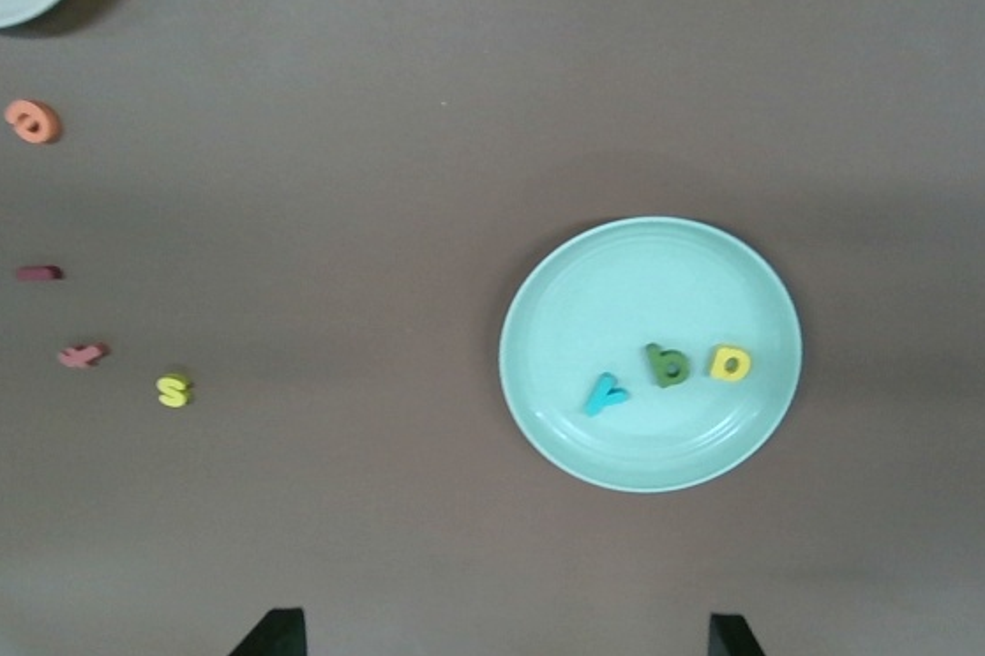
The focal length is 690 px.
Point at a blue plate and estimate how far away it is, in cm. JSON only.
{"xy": [673, 284], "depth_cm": 44.8}
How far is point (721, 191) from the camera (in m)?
0.42
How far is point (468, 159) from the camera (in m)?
0.43
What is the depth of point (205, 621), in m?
0.61
